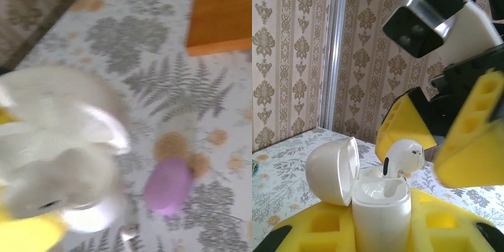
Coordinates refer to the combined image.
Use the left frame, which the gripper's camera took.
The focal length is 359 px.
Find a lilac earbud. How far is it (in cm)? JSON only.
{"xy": [169, 184], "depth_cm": 36.2}
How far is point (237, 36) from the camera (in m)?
0.425
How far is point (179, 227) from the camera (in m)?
0.364
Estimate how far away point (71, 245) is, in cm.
40.6
